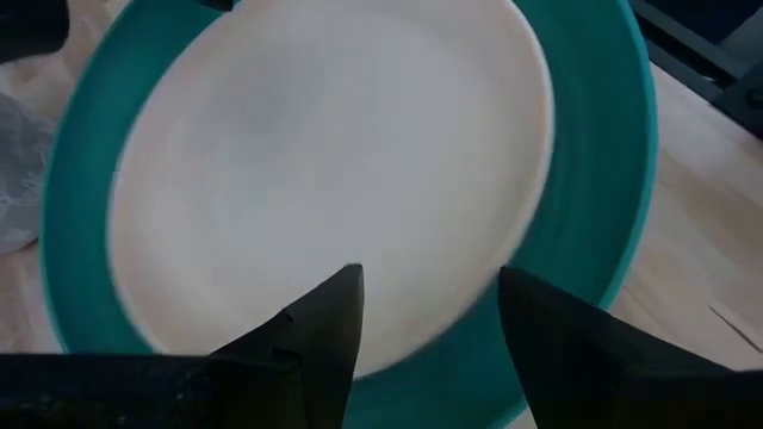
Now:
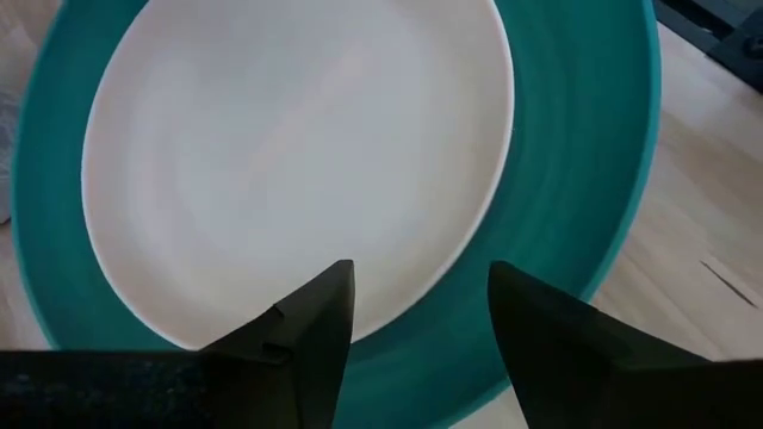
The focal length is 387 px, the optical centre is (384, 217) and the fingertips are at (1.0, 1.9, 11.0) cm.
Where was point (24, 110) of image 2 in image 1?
[62, 124]
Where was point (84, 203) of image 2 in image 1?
[110, 209]
